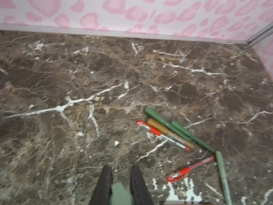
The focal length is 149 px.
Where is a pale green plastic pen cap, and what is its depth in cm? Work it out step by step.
Location: (120, 203)
Opposite edges: (109, 201), (133, 201)
Apparent size = 133 − 109 = 24 px
True size ≈ 1.1 cm
Distance from the camera = focal length × true size / apparent size = 149 × 1.1 / 24 = 6.8 cm
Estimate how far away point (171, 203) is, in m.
0.321
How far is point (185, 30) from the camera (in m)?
0.569
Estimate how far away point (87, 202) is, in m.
0.277
